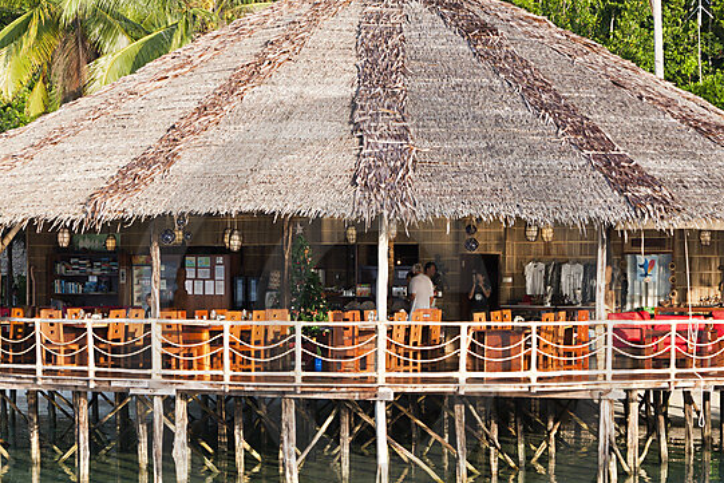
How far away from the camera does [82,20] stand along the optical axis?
137 ft

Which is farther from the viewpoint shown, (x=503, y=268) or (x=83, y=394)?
(x=503, y=268)

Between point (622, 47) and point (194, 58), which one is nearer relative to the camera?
point (194, 58)

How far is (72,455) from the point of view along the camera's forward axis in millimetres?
28728

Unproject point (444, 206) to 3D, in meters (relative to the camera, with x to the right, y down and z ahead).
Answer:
(1.24, -0.52, 22.47)

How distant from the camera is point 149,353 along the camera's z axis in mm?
25385

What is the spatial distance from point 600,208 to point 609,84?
6.00 m

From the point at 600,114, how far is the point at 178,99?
7.53 m

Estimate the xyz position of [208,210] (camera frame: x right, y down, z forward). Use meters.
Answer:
(-2.33, -0.46, 22.86)

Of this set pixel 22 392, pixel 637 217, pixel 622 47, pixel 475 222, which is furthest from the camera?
pixel 622 47

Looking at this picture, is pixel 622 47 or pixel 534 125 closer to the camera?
pixel 534 125

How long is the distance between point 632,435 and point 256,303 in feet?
26.6

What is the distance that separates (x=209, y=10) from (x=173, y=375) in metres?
20.1

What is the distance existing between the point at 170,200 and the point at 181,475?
427 centimetres

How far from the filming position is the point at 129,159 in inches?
994

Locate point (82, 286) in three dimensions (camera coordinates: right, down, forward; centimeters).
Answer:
(-557, 91, 2997)

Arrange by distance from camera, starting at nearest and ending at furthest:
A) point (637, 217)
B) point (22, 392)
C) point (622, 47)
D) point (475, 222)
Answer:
point (637, 217) → point (475, 222) → point (22, 392) → point (622, 47)

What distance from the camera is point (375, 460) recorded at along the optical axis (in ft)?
92.6

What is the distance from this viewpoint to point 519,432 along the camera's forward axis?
27113mm

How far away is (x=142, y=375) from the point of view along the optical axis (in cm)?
2281

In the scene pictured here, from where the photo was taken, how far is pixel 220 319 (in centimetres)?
2639

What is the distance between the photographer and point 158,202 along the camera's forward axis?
23422 mm

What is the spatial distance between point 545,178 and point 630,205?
1.41 meters
